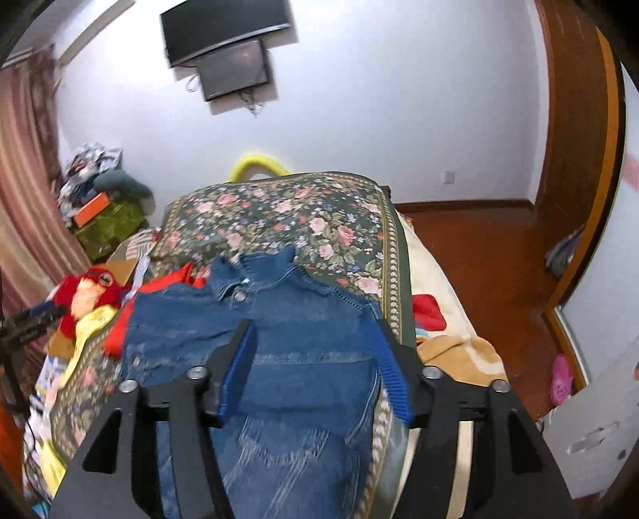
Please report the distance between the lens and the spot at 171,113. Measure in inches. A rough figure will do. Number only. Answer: 44
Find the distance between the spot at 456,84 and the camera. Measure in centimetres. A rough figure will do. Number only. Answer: 96
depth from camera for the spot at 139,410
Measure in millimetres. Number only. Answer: 53
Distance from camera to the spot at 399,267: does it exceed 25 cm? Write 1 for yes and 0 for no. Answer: 1
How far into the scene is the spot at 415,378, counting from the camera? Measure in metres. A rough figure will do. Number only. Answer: 0.07
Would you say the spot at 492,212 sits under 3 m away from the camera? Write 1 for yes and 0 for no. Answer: 1
